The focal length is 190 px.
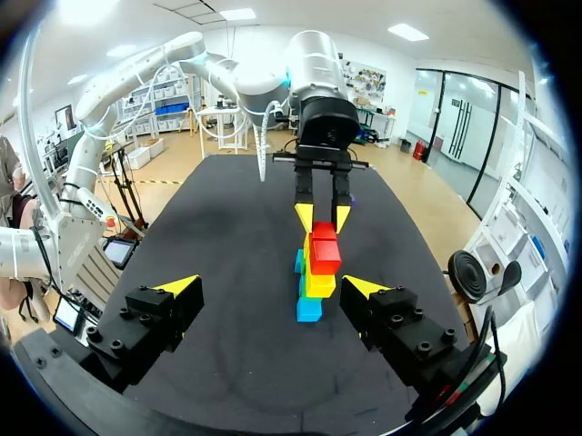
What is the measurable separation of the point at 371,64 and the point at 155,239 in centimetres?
505.1

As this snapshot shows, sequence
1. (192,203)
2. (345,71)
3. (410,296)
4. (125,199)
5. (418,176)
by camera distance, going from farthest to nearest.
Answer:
(345,71), (418,176), (125,199), (192,203), (410,296)

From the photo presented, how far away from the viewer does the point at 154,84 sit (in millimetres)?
3067

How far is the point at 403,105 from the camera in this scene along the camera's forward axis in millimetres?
3556

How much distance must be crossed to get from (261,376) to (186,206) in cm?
40.8

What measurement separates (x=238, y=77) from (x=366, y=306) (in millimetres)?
354

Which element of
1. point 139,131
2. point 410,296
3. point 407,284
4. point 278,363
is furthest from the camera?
point 139,131

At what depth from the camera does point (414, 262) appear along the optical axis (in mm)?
339

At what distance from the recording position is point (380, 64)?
3.031 metres

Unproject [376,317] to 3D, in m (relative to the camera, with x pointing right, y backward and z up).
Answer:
(0.039, -0.061, -0.042)

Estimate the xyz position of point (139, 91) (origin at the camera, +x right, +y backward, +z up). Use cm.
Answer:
(-345.3, -310.9, 299.6)

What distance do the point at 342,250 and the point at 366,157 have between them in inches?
125.51

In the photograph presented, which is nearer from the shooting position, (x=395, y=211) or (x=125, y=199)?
(x=395, y=211)

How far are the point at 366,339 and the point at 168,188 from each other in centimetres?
226.4

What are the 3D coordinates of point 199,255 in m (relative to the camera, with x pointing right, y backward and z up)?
(-0.148, -0.333, -0.083)

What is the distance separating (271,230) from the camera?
0.404 meters

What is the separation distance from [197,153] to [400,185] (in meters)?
3.071

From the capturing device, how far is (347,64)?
3.203m

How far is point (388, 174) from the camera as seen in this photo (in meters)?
2.549

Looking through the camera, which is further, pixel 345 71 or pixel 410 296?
pixel 345 71

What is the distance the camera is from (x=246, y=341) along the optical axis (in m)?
0.219

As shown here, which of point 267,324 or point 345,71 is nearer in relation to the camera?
point 267,324

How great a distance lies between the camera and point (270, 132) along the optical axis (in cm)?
379.7
